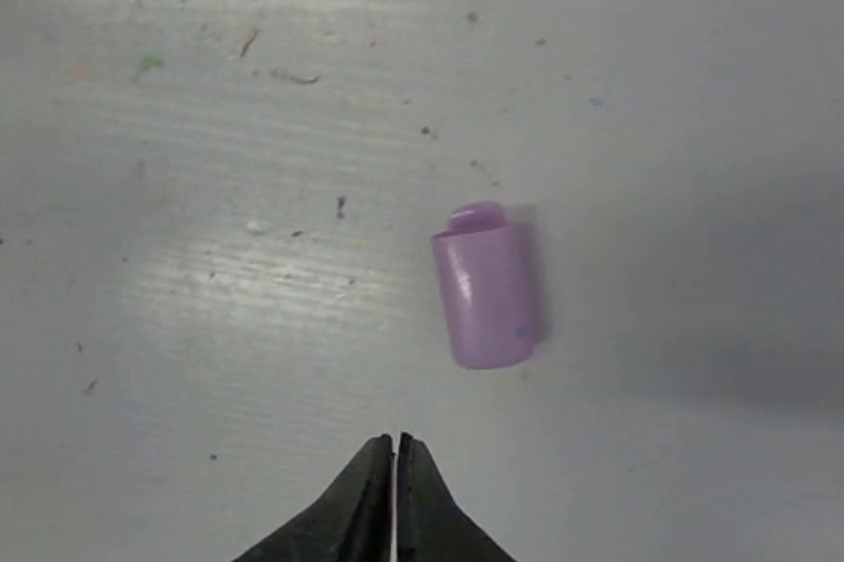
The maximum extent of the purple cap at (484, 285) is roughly 47 mm.
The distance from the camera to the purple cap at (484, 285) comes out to 204 mm.
